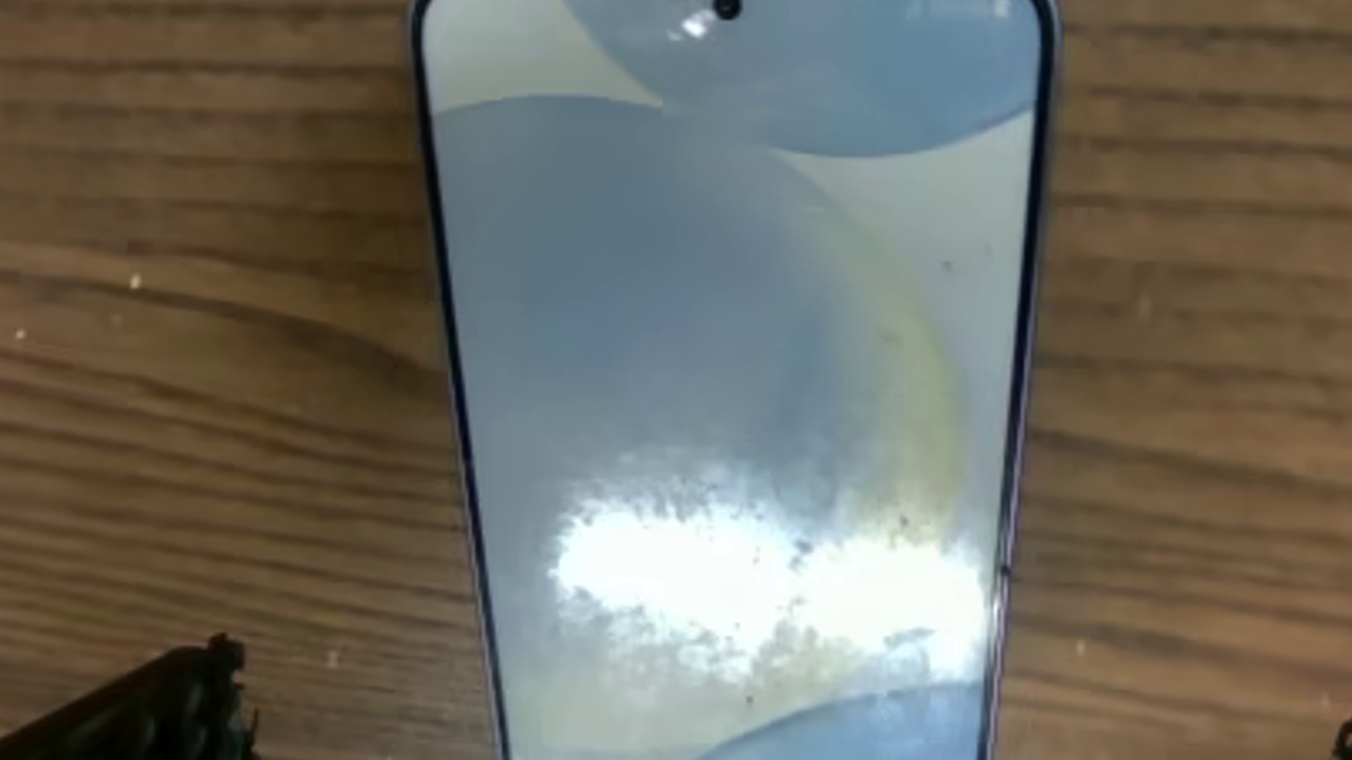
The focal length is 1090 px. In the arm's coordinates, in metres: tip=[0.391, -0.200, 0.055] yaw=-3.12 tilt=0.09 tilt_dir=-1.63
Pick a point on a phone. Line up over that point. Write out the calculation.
Phone: pixel (737, 128)
Spot straight below the gripper: (763, 448)
Gap right in the image ≈ -0.003 m
Gap up in the image ≈ 0.042 m
Image right, in the arm's axes = (cos(yaw), sin(yaw)) = (cos(-3.12), sin(-3.12)) = (-1.000, -0.022)
Image up, in the arm's axes = (-sin(yaw), cos(yaw)) = (0.022, -1.000)
Move = gap right * image right + gap up * image up = -0.003 * (-1.000, -0.022) + 0.042 * (0.022, -1.000) = (0.004, -0.042) m
Goal = tip + move = (0.391, -0.200) + (0.004, -0.042) = (0.395, -0.242) m
Length of the move = sqrt(0.004^2 + (-0.042)^2) = 0.042 m
Lined up before the move (within 0.02 m)? 0.042 >= 0.02, so no
